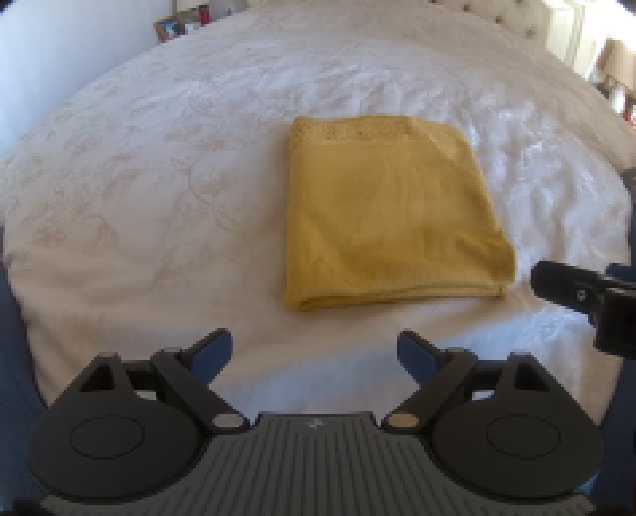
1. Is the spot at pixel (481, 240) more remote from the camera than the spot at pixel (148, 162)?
No.
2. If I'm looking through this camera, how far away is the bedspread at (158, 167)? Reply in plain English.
It's 323 mm away.
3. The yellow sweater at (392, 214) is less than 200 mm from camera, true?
No.
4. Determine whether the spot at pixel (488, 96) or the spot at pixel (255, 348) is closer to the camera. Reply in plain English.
The spot at pixel (255, 348) is nearer.
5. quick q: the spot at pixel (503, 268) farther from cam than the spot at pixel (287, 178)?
No.
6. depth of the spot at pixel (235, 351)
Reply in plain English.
That's 198 mm.
